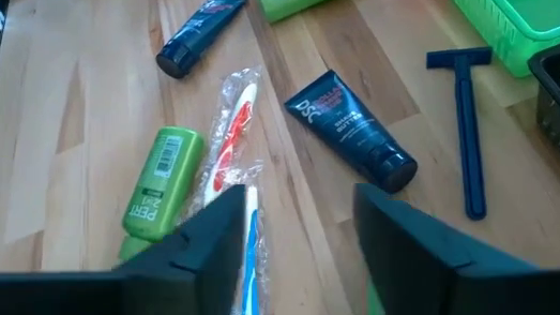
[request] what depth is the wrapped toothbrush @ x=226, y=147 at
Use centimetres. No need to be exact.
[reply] Roughly 25 centimetres.
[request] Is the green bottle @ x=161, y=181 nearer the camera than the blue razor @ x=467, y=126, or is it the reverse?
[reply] The blue razor is the nearer one.
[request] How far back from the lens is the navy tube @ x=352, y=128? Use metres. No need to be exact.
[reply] It's 0.21 metres away.
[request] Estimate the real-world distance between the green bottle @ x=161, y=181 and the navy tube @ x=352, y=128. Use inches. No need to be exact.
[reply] Roughly 5 inches.
